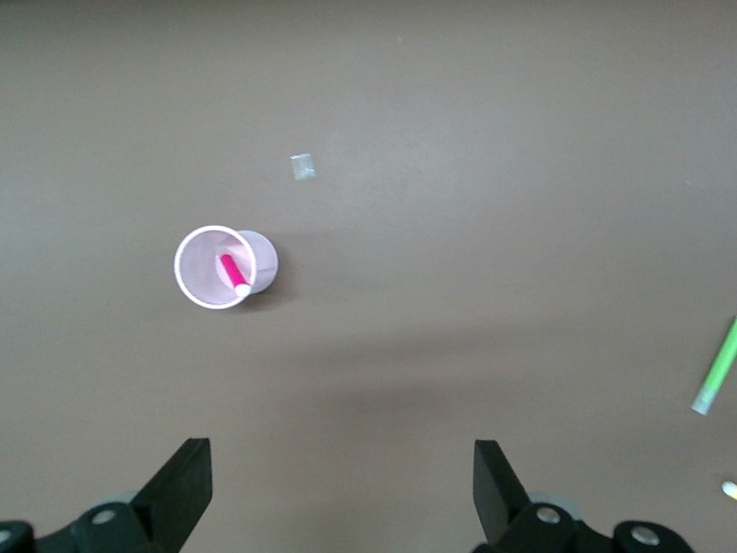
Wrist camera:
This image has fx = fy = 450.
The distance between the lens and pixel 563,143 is 535 mm.
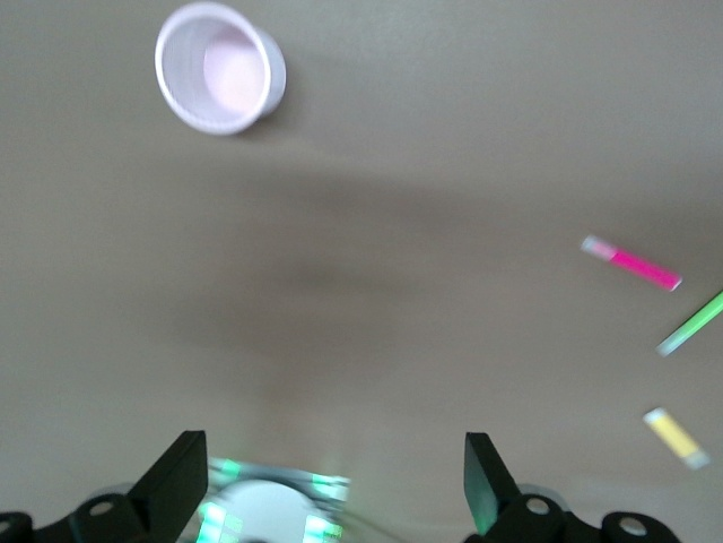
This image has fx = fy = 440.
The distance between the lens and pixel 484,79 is 436 mm.
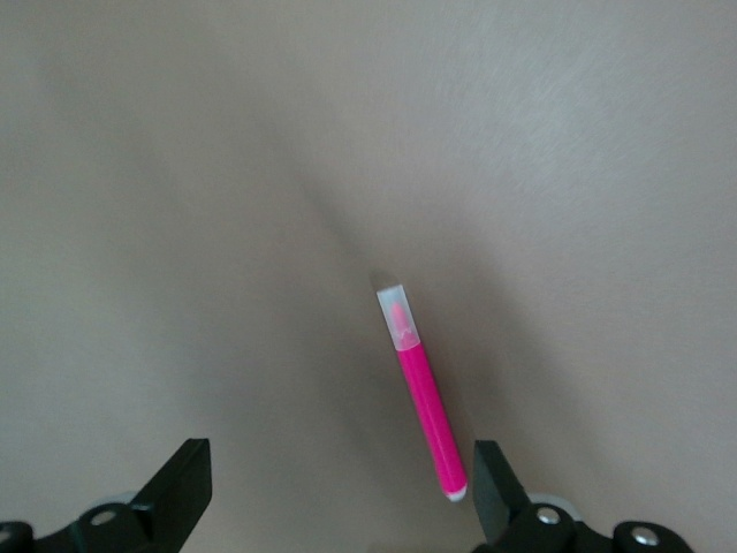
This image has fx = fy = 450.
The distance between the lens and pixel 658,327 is 233 mm.
